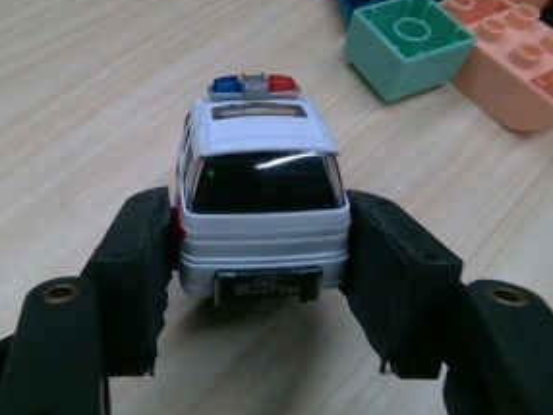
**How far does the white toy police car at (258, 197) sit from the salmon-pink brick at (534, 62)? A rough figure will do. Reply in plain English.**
As the crow flies, the salmon-pink brick at (534, 62) to the white toy police car is 5 in.

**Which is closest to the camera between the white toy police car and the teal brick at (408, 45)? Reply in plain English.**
When the white toy police car and the teal brick at (408, 45) are compared by distance to the camera, the closer is the white toy police car.

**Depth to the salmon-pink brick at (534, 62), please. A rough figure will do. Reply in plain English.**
Relative to the camera, the salmon-pink brick at (534, 62) sits at a depth of 6 in.

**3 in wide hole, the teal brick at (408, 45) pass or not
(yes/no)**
Yes

